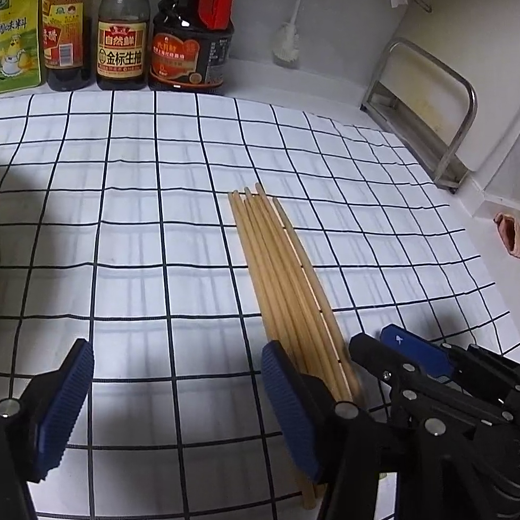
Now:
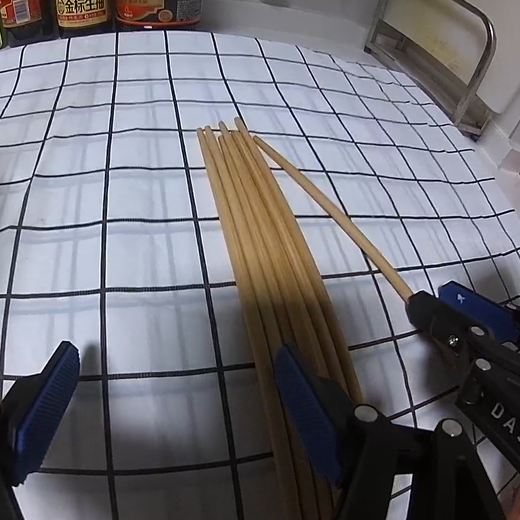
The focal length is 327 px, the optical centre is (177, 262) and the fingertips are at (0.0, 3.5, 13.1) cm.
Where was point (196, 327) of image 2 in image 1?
[235, 345]
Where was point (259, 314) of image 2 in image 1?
[278, 336]
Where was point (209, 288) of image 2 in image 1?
[243, 317]
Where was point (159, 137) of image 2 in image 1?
[198, 197]
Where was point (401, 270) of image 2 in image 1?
[378, 307]
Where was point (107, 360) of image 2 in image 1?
[174, 367]
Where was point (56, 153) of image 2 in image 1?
[115, 203]
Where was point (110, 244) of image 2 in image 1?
[171, 283]
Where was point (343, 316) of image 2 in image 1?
[336, 340]
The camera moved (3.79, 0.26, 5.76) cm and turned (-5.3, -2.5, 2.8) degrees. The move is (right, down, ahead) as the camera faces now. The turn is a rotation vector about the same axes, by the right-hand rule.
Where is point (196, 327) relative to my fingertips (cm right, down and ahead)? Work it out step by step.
In image 1: (235, 345)
Lens distortion: small
Without the rotation = (235, 345) rotated by (5.3, 2.5, -2.8) degrees = (252, 311)
Parallax in x = 252 - 196 = 56 px
Pixels from centre = 252 - 177 = 75 px
Depth = (focal length * move right - pixels from centre * move ahead) / parallax = (327 * 3.79 - 75 * 5.76) / 56 = (1239.33 - 432) / 56 = 807.33 / 56 = 14.4 cm
Right of the camera = (x - centre x) * depth / focal length = (196 - 177) * 14.4 / 327 = 0.8 cm
Down from the camera = (y - centre y) * depth / focal length = (327 - 262) * 14.4 / 327 = 2.9 cm
From the fingertips = (right, down, depth) - fingertips = (0.8, 2.9, 14.4) - (0.0, 3.5, 13.1) = (0.8, -0.6, 1.3) cm
Would closing now pinch that exact spot? maybe
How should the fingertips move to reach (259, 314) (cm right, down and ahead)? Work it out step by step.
In image 1: (278, 336)
Lens distortion: too large to triangulate
Depth ≈ 14.3 cm
Right of the camera = (x - centre x) * depth / focal length = (259 - 177) * 14.3 / 327 = 3.6 cm
Down from the camera = (y - centre y) * depth / focal length = (314 - 262) * 14.3 / 327 = 2.3 cm
From the fingertips = (right, down, depth) - fingertips = (3.6, 2.3, 14.3) - (0.0, 3.5, 13.1) = (3.6, -1.2, 1.2) cm
Would closing now pinch that exact spot? maybe
